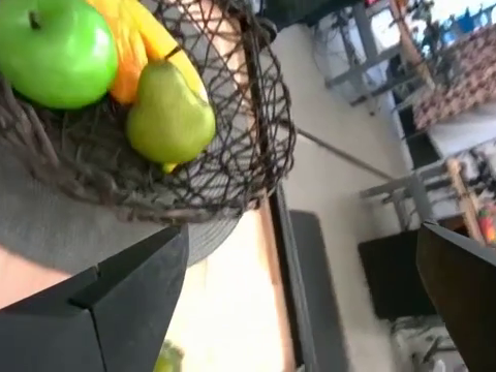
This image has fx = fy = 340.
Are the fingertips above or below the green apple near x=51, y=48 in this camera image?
below
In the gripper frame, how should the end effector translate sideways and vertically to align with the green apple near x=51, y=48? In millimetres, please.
161 mm to the left, 62 mm up
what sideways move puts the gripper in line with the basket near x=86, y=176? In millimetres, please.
117 mm to the left
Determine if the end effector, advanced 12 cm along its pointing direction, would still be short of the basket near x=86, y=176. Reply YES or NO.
NO
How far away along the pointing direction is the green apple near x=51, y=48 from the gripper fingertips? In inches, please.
about 5.6 in
